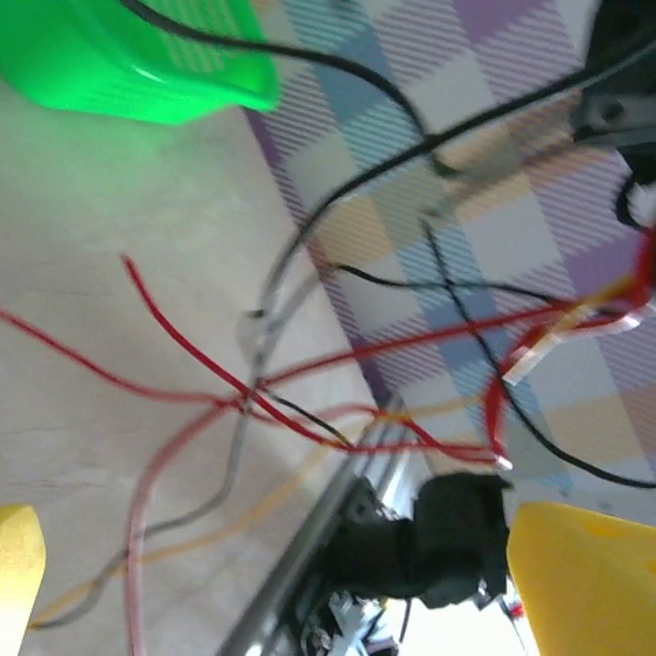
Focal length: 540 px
Imagine wiping the image blank with a sideways stroke beginning at the left border. Does the bright green basket at (82, 55) vanish ahead of the centre point?
Answer:
yes
Would shoving the bright green basket at (82, 55) leftward bring it closer to the middle of the picture?
Answer:
no
